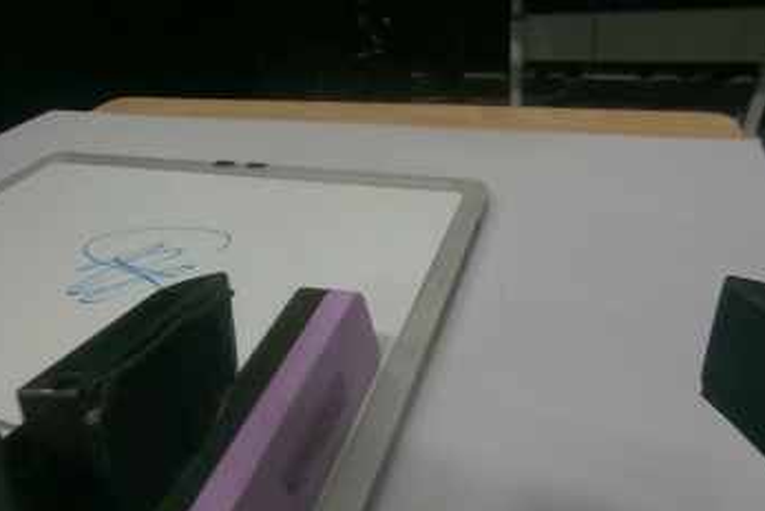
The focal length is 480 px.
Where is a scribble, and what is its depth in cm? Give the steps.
Position in the image: (142, 257)
Endpoints: (80, 273), (231, 238)
Span in pixels = sqrt((231 - 80)^2 + (273 - 238)^2) = 155 px
Actual span: about 10.3 cm
Depth = focal length * actual span / span in pixels = 480 * 10.3 / 155 = 31.9 cm
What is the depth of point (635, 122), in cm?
45.4
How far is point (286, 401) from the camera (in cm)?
16.7
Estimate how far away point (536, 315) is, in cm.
25.6
